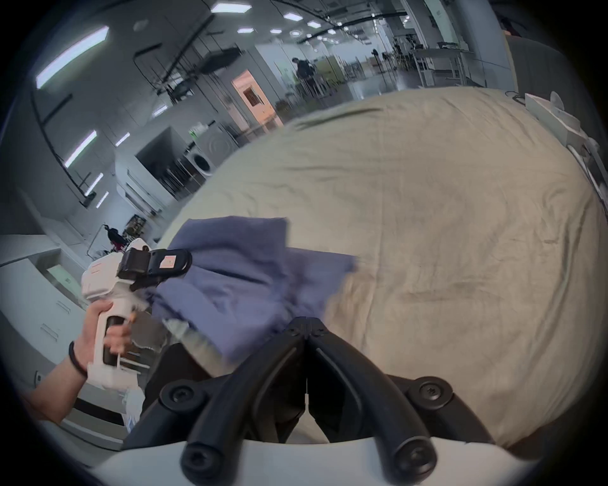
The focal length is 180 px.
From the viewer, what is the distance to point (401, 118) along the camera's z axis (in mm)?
356

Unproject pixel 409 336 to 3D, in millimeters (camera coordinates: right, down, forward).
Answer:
(89, 79, 123)

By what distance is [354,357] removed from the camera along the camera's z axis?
0.07 m

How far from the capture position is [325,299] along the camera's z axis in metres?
0.17

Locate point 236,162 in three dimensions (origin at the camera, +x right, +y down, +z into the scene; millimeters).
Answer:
(-358, -432, 856)

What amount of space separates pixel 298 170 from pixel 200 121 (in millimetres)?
7550

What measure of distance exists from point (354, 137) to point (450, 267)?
0.38 m

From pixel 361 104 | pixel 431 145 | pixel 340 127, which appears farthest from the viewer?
pixel 361 104

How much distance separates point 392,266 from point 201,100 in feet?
27.10

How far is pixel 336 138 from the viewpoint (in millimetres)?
428

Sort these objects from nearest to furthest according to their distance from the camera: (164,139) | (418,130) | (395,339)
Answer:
(395,339)
(418,130)
(164,139)

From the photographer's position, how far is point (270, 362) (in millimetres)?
63

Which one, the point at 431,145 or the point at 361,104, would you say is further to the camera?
the point at 361,104

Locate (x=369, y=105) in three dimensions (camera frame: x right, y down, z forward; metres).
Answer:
(0.249, -0.523, 0.523)

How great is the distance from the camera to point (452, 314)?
0.370 feet

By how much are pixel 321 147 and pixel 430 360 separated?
47.5 cm

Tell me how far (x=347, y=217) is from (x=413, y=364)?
189 mm

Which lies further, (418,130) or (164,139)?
(164,139)

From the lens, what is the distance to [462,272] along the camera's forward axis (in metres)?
0.13

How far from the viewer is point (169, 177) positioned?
5.13 meters

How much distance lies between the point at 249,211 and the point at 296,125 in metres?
0.62

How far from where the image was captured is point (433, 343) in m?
0.11

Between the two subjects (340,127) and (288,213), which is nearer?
(288,213)
